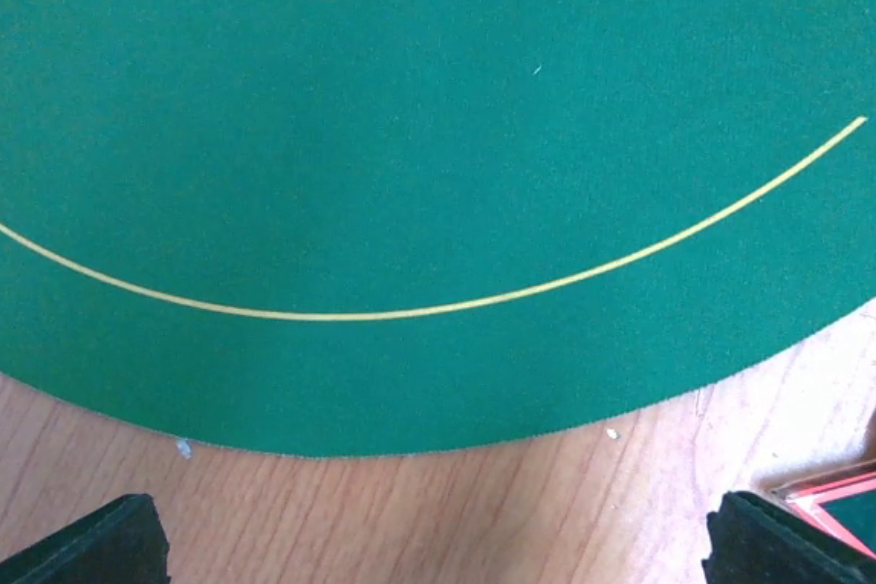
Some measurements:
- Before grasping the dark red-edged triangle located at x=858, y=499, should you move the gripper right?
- Yes.
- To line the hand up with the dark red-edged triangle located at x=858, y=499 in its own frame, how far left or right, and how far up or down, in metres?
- 0.098 m right, 0.024 m down.
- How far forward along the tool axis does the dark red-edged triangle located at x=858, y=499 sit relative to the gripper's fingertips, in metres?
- 0.034 m.
